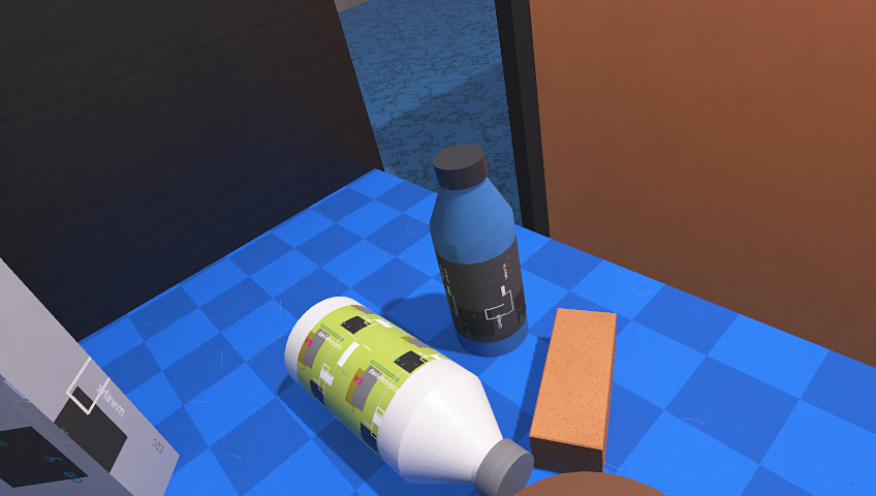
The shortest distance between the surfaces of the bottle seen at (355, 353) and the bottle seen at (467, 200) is 33 millimetres.
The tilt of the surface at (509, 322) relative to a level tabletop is 90 degrees.
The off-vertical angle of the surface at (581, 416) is 90 degrees.
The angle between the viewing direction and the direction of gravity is 54 degrees.
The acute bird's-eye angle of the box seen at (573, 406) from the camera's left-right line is 71 degrees.
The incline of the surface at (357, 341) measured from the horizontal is 2 degrees.
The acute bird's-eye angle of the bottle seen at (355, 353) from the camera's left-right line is 44 degrees.
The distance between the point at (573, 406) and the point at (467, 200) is 126 millimetres.
